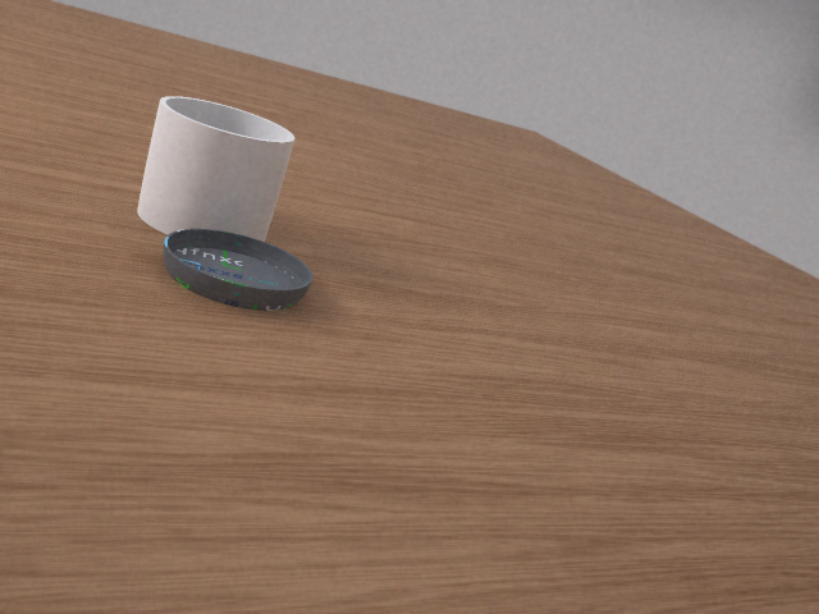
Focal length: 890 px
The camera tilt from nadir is 71 degrees.
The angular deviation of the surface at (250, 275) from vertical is 90 degrees.
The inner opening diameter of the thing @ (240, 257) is 7.1 centimeters.
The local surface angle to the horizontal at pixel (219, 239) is 80 degrees.
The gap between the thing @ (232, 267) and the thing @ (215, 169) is 0.6 centimeters.
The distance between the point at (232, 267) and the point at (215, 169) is 5.3 centimeters.
